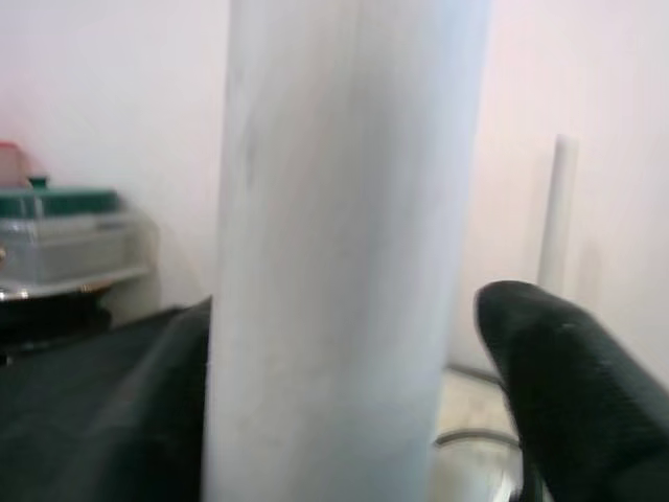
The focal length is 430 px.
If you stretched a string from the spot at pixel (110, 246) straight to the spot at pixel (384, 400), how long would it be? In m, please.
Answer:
Roughly 0.889 m.
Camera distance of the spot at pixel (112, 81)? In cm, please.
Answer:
I'd say 80.1 cm.
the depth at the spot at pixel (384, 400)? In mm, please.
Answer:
Estimated at 60 mm.
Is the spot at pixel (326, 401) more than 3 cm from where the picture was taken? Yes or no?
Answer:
yes
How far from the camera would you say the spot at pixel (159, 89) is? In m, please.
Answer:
Roughly 0.779 m from the viewpoint.
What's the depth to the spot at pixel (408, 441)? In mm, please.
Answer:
About 63 mm from the camera.
